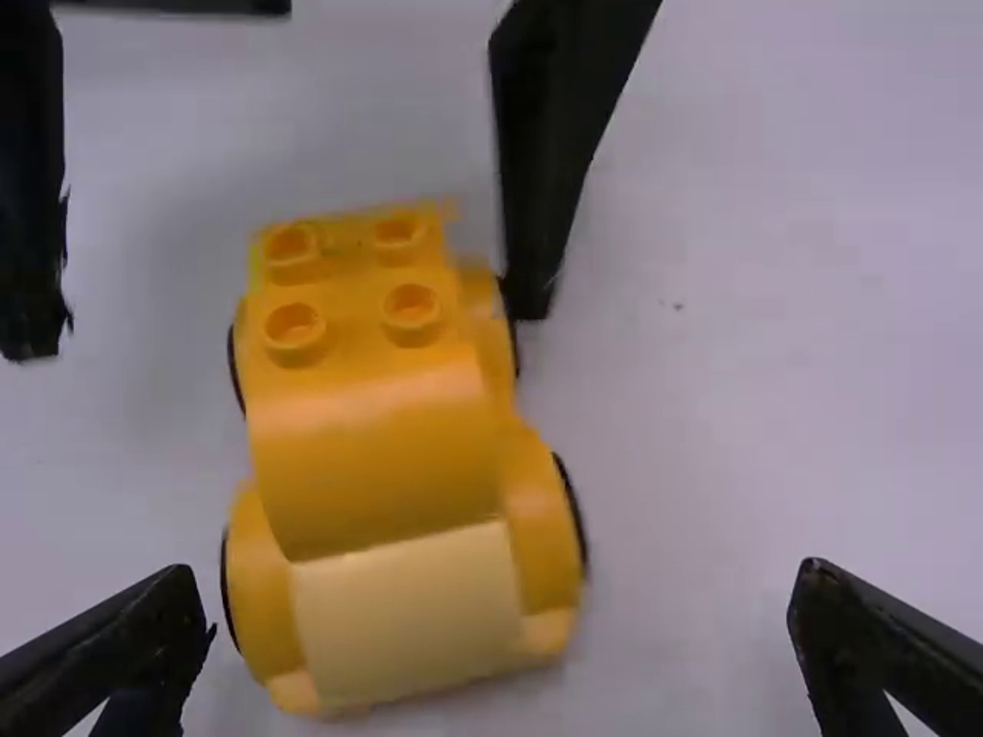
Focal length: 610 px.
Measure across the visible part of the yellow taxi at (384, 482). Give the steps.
Actual size ≈ 8.1 cm
Edge pixels: (330, 216), (428, 691)
Apparent size = √((428 - 330)² + (691 - 216)²) = 485 px
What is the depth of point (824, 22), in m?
0.260
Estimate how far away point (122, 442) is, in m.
0.143
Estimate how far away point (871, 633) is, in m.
0.075
